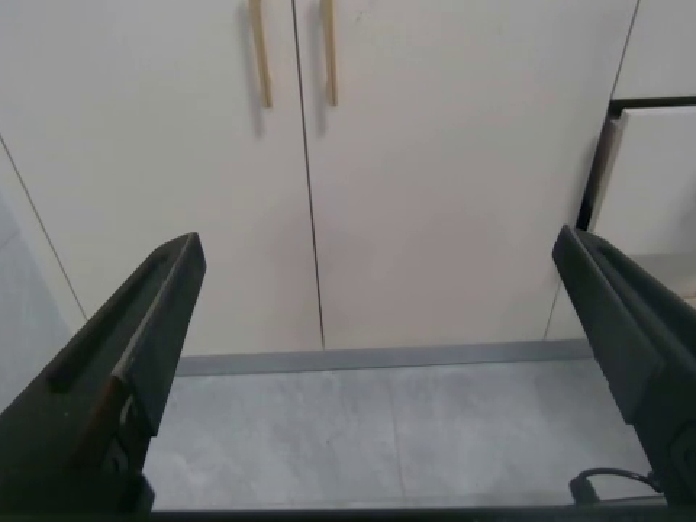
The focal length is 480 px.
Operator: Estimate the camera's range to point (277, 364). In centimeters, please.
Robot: about 93.1 centimeters
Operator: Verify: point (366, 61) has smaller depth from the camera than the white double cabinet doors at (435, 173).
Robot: yes
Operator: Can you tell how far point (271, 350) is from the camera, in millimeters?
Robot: about 849 millimeters
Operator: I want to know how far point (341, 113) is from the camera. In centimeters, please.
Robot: about 60.0 centimeters
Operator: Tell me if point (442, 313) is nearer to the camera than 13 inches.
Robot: no
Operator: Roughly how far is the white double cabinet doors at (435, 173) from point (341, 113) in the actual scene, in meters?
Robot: about 0.157 meters
